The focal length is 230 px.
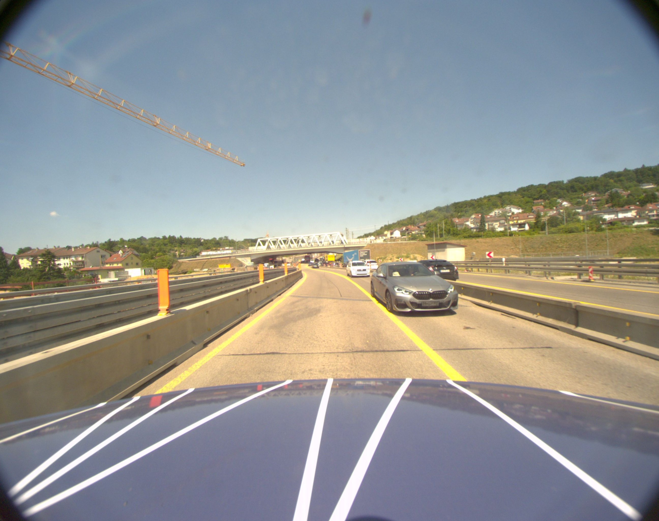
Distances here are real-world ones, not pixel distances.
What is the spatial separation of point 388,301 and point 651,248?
100 m

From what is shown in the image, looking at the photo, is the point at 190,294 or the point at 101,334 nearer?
the point at 101,334

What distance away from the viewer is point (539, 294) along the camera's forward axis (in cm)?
955

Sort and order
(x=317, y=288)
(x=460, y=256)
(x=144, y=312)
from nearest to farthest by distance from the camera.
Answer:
1. (x=144, y=312)
2. (x=317, y=288)
3. (x=460, y=256)

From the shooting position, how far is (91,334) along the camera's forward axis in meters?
3.59

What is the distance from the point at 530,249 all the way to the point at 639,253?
71.3ft

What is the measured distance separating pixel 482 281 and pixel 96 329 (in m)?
17.5

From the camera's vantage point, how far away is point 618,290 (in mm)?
9781

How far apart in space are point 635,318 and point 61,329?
1160cm

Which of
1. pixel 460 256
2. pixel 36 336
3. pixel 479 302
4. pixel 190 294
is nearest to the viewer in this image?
pixel 36 336

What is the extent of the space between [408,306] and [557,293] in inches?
297

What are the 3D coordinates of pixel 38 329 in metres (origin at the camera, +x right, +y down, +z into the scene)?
(-3.82, 0.87, 3.03)

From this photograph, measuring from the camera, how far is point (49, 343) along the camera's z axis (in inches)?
121

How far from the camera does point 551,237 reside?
76.0 meters

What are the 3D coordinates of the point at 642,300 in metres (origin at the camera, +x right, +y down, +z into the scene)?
(10.39, 1.24, 7.71)

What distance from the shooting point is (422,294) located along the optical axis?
688cm

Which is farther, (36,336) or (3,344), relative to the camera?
(36,336)

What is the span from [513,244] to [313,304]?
94.2m

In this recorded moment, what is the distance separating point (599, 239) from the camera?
69.2 m

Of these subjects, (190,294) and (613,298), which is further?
(613,298)

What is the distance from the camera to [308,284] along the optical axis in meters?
16.9

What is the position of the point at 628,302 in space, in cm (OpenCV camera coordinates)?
(947, 126, 737)

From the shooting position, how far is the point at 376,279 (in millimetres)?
8489
